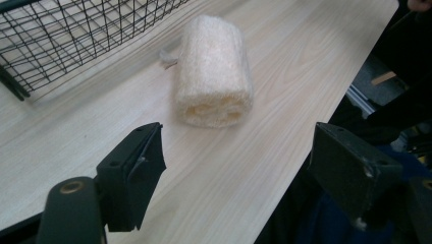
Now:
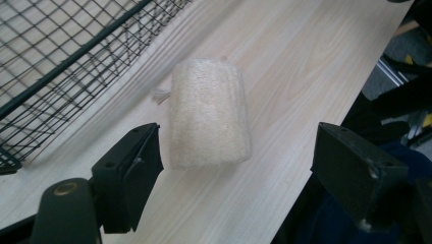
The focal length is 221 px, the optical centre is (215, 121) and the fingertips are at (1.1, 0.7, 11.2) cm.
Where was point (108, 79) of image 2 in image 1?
[122, 40]
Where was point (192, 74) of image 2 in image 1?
[201, 25]
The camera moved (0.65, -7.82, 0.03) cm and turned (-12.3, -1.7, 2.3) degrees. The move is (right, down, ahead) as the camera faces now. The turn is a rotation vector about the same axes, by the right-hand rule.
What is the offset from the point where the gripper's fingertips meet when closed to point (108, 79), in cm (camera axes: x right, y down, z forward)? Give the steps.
Same point in image 1: (122, 40)
Lens distortion: small
With the camera's turn undone = (122, 40) rotated by (12.3, 1.7, -2.3) degrees = (116, -14)
Disparity in y = -14 - 79 = -93 px
Pixels from centre = -14 - 121 = -135 px
Depth = (focal length · move down - pixels from centre · move ahead) / disparity = (221 · (-7.82) - (-135) · 0.03) / (-93) = (-1728.22 - (-4.05)) / (-93) = -1724.17 / (-93) = 18.5 cm
Right of the camera = (x - centre x) · depth / focal length = (108 - 215) · 18.5 / 221 = -9.0 cm
Down from the camera = (y - centre y) · depth / focal length = (79 - 121) · 18.5 / 221 = -3.5 cm
From the fingertips = (right, down, depth) - fingertips = (-9.0, -3.5, 18.5) - (1.1, 0.7, 11.2) = (-10.1, -4.2, 7.3) cm
Would the fingertips close on that exact spot? no
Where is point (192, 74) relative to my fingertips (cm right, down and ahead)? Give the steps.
Same point in image 1: (201, 25)
Lens distortion: small
With the camera's turn undone = (201, 25) rotated by (12.3, 1.7, -2.3) degrees = (201, -37)
Disparity in y = -37 - 74 = -111 px
Pixels from centre = -37 - 121 = -158 px
Depth = (focal length · move down - pixels from centre · move ahead) / disparity = (221 · (-7.82) - (-158) · 0.03) / (-111) = (-1728.22 - (-4.74)) / (-111) = -1723.48 / (-111) = 15.5 cm
Right of the camera = (x - centre x) · depth / focal length = (192 - 215) · 15.5 / 221 = -1.6 cm
Down from the camera = (y - centre y) · depth / focal length = (74 - 121) · 15.5 / 221 = -3.3 cm
From the fingertips = (right, down, depth) - fingertips = (-1.6, -3.3, 15.5) - (1.1, 0.7, 11.2) = (-2.7, -4.0, 4.3) cm
Would the fingertips close on that exact spot? no
